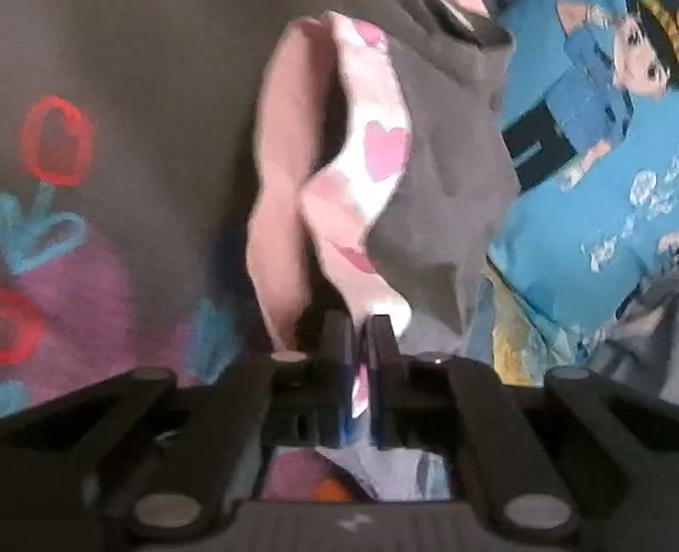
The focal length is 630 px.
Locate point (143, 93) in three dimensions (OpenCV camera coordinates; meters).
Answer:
(-0.069, -0.062, 0.208)

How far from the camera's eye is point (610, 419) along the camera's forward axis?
0.257 ft

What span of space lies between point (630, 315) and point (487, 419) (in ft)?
2.176

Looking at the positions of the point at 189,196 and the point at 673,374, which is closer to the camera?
the point at 189,196

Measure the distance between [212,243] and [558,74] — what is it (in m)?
0.338

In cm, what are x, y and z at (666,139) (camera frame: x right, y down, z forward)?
(28.6, -11.0, 49.2)

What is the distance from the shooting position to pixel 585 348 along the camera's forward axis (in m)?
0.629

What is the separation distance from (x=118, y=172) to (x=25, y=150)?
3.5cm

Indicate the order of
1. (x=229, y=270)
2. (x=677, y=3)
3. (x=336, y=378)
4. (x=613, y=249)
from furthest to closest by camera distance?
(x=613, y=249) > (x=677, y=3) > (x=229, y=270) > (x=336, y=378)

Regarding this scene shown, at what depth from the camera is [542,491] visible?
0.215 ft

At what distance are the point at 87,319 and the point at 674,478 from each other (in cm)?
17.3

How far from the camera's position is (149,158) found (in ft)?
0.704

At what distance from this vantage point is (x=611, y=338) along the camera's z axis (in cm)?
68.9

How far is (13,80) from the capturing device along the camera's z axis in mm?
177

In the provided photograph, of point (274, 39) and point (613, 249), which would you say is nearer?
point (274, 39)

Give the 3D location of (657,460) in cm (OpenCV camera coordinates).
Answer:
(3.8, 2.4, 6.8)

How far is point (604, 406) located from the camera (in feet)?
0.271

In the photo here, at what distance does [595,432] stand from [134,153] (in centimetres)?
18.2

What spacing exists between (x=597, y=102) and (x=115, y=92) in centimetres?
38.9

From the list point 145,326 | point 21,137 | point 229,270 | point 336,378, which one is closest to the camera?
point 336,378

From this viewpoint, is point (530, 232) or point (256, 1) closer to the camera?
point (256, 1)

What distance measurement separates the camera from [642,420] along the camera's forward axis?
81 mm

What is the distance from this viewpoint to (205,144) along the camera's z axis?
0.224 m
